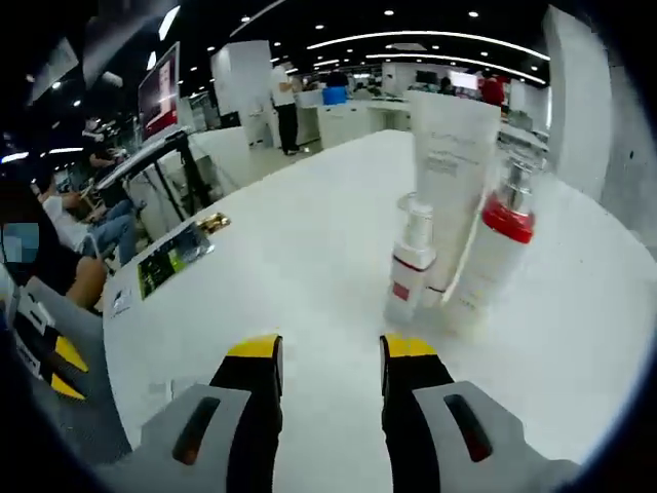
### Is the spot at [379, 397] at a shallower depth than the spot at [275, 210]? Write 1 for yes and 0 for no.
1

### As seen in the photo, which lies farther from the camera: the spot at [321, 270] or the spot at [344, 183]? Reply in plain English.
Comparing how far the spot at [321, 270] and the spot at [344, 183] are from the camera, the farther is the spot at [344, 183].

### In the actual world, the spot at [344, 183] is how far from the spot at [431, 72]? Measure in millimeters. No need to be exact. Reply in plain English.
Going straight from the spot at [344, 183] to the spot at [431, 72] covers 5594 mm.

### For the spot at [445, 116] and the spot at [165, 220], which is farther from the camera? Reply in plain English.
Of the spot at [445, 116] and the spot at [165, 220], the one farther from the camera is the spot at [165, 220].

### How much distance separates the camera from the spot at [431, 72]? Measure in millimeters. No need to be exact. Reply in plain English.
The z-distance from the camera to the spot at [431, 72] is 3579 mm.

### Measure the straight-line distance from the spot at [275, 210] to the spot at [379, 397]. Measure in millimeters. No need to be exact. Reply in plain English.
The actual distance between the spot at [275, 210] and the spot at [379, 397] is close to 335 mm.

